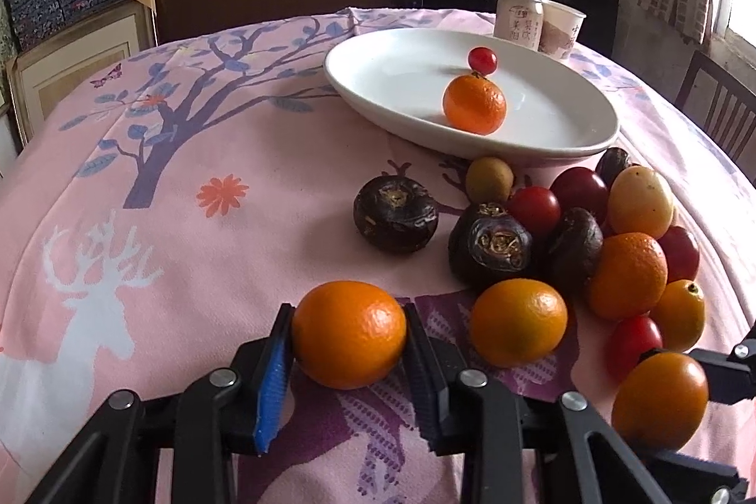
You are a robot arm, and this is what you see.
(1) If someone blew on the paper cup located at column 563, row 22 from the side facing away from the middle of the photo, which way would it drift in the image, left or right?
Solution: Left.
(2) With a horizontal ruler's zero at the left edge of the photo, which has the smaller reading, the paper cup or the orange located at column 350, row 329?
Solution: The orange.
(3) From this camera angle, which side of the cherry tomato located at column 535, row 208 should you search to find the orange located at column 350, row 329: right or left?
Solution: Left.
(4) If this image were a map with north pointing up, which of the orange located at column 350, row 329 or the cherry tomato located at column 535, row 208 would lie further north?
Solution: The cherry tomato.
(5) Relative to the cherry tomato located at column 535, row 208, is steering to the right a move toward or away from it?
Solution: Toward.
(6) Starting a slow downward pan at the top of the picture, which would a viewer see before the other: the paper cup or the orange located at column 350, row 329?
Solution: The paper cup.
